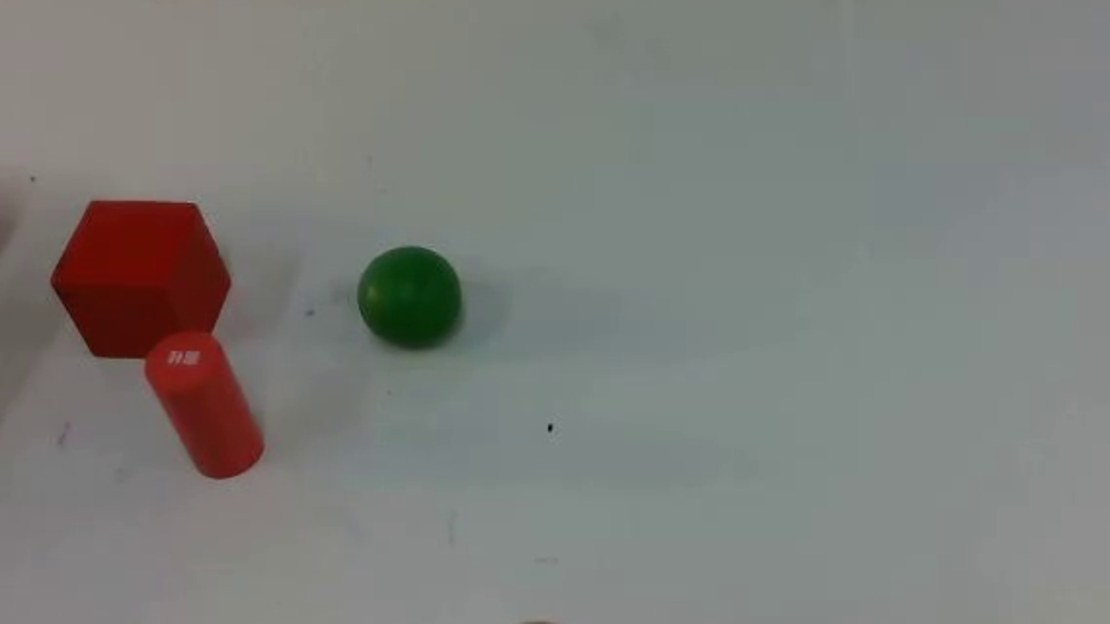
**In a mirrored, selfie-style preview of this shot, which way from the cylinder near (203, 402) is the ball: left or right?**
left

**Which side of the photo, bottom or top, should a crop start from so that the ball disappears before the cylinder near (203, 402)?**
top

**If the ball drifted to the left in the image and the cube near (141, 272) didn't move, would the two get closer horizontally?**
yes

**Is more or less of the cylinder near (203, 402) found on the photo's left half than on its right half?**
more

